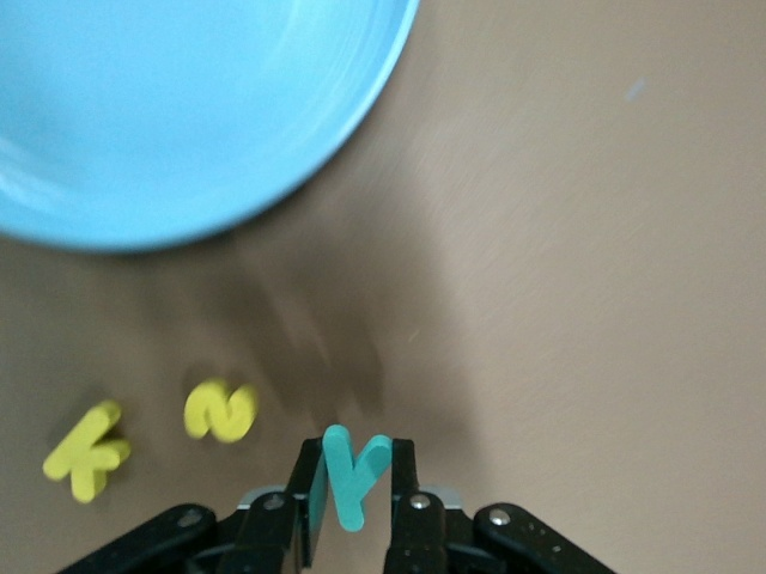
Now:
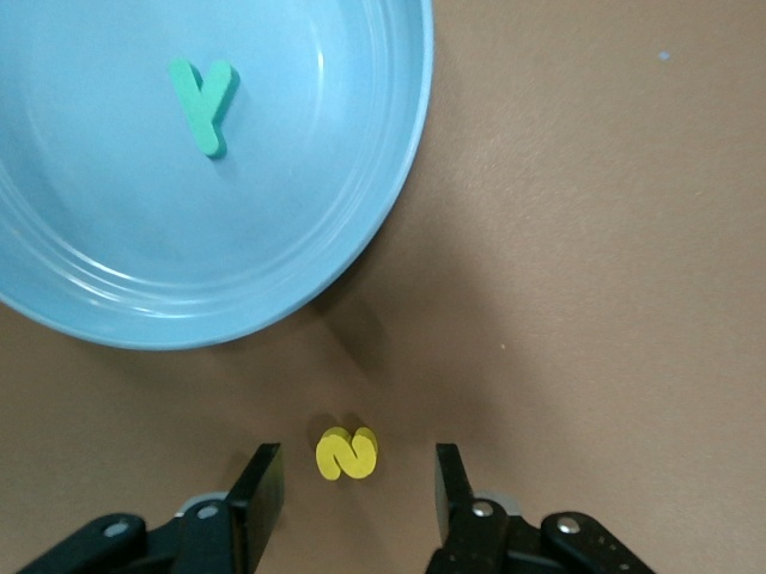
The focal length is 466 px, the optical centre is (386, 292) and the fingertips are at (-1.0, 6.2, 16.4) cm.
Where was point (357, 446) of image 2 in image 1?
[233, 406]
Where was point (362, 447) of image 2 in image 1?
[238, 409]
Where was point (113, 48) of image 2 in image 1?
out of view
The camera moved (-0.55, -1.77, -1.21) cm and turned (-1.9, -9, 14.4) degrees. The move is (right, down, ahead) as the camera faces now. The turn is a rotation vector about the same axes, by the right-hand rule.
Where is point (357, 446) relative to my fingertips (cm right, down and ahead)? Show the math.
Match in image 1: (233, 406)
Lens distortion: small
Corrected for the turn = (233, 406) rotated by (1.9, 9, -14.4) degrees = (340, 410)
Shift in y = 410 - 446 = -36 px
Pixels from centre = 410 - 292 = 118 px
Depth = (focal length * move down - pixels from centre * move ahead) / shift = (466 * (-1.77) - 118 * (-1.21)) / (-36) = (-824.82 - (-142.78)) / (-36) = -682.04 / (-36) = 18.9 cm
Right of the camera = (x - centre x) * depth / focal length = (357 - 386) * 18.9 / 466 = -1.2 cm
Down from the camera = (y - centre y) * depth / focal length = (446 - 292) * 18.9 / 466 = 6.2 cm
Offset = (right, down, depth) - fingertips = (-1.2, 6.2, 18.9) - (-1.0, 6.2, 16.4) = (-0.2, 0.0, 2.5) cm
Between the fingers? no
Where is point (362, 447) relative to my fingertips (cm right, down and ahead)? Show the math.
Match in image 1: (238, 409)
Lens distortion: small
Corrected for the turn = (238, 409) rotated by (1.9, 9, -14.4) degrees = (346, 412)
Shift in y = 412 - 447 = -35 px
Pixels from centre = 412 - 292 = 120 px
Depth = (focal length * move down - pixels from centre * move ahead) / shift = (466 * (-1.77) - 120 * (-1.21)) / (-35) = (-824.82 - (-145.2)) / (-35) = -679.62 / (-35) = 19.4 cm
Right of the camera = (x - centre x) * depth / focal length = (362 - 386) * 19.4 / 466 = -1.0 cm
Down from the camera = (y - centre y) * depth / focal length = (447 - 292) * 19.4 / 466 = 6.5 cm
Offset = (right, down, depth) - fingertips = (-1.0, 6.5, 19.4) - (-1.0, 6.2, 16.4) = (0.0, 0.3, 3.0) cm
Between the fingers? no
